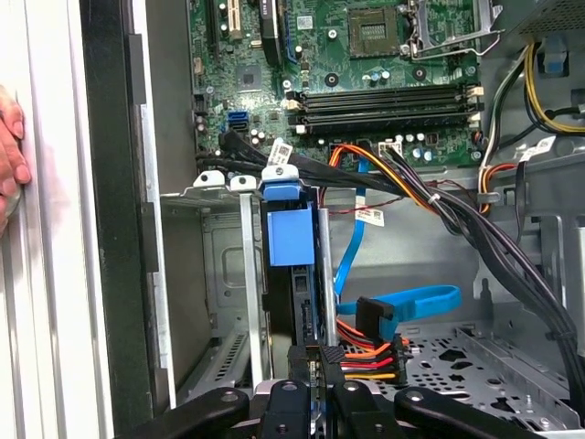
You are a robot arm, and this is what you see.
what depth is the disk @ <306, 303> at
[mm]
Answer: 180 millimeters.
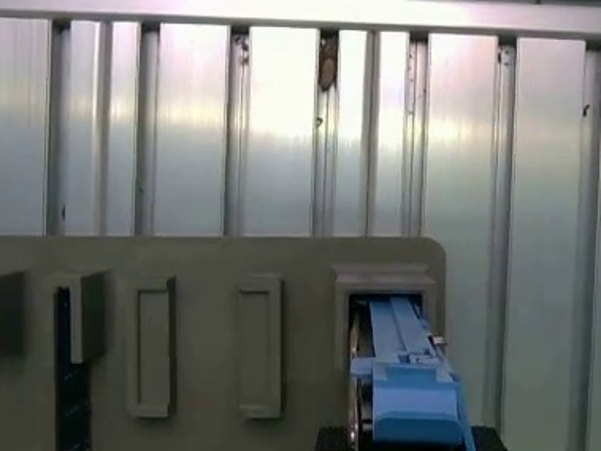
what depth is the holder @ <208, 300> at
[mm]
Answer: 279 millimeters.
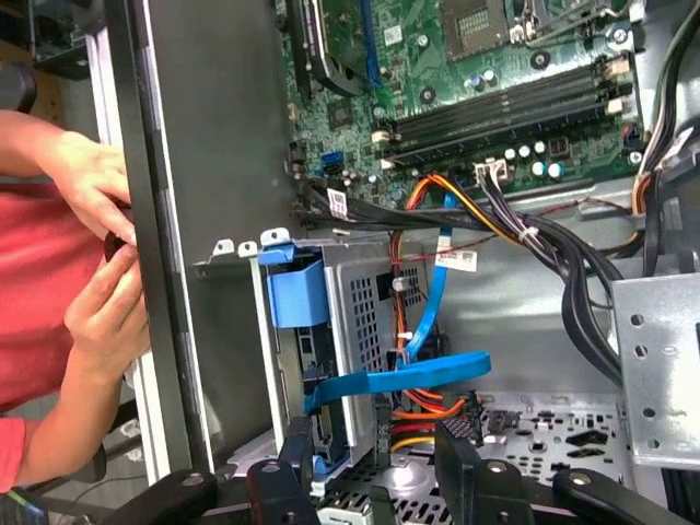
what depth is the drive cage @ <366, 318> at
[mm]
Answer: 241 millimeters.
